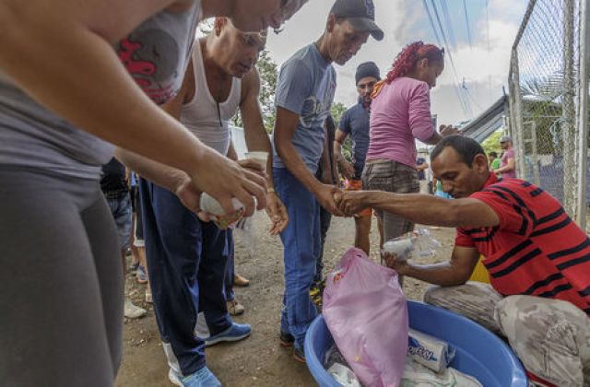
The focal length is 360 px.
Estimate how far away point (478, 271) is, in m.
2.348
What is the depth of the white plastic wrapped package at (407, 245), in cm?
190.5
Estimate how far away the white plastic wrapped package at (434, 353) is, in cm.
161.7
